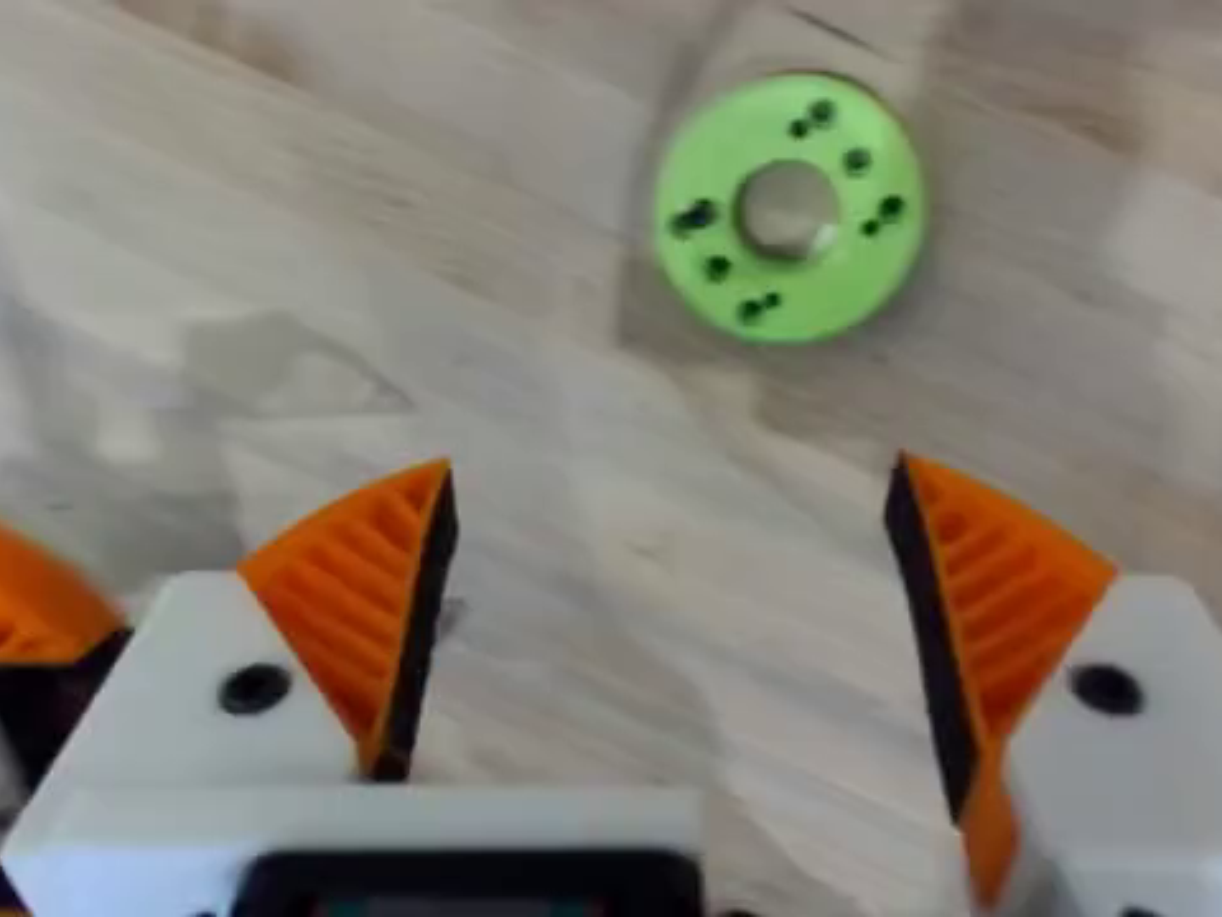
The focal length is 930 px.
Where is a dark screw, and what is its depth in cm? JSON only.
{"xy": [1106, 686], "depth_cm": 12.1}
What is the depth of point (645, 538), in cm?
39.1
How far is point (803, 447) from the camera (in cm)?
36.1
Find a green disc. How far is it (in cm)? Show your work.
Position in the image: (805, 118)
Opposite edges: (655, 208), (925, 208)
Size in the image = 925 - 655 = 270 px
True size ≈ 8.8 cm
Depth = focal length · true size / size in the image = 930 · 8.8 / 270 = 30.3 cm
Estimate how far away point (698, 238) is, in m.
0.317
